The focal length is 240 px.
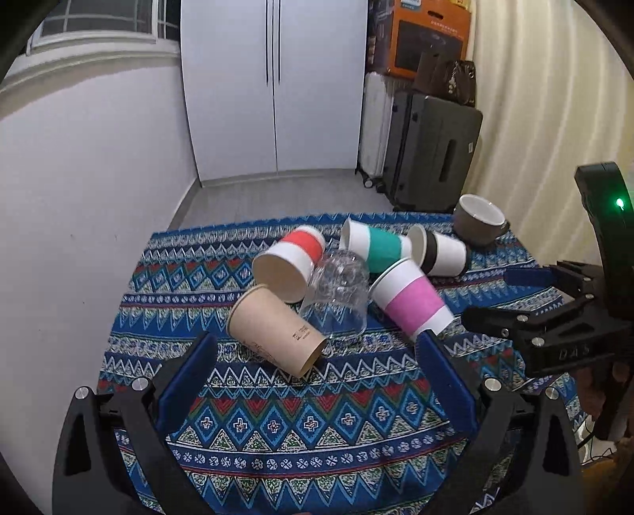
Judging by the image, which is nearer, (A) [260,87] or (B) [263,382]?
(B) [263,382]

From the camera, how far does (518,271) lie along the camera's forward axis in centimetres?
18.1

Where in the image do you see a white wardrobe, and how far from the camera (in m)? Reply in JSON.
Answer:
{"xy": [274, 87], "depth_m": 1.043}

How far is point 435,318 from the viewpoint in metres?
0.236

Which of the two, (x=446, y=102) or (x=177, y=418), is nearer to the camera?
(x=177, y=418)

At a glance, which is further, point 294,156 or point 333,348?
point 294,156

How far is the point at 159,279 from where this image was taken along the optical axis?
329 millimetres

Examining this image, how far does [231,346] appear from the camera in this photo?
0.265 meters

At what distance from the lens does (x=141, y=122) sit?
2.159ft

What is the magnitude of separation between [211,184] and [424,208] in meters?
1.262

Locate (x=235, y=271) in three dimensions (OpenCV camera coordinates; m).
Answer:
(-0.123, 0.010, 0.347)

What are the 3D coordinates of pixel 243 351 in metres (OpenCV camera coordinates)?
(-0.086, 0.099, 0.262)

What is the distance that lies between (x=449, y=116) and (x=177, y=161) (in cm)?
132.9

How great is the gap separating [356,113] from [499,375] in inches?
56.02

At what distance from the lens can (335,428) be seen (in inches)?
8.01

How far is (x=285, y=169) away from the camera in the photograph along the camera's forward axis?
1.422 meters

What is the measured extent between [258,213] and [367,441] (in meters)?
1.156

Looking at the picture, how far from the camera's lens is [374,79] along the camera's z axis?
1.009 meters
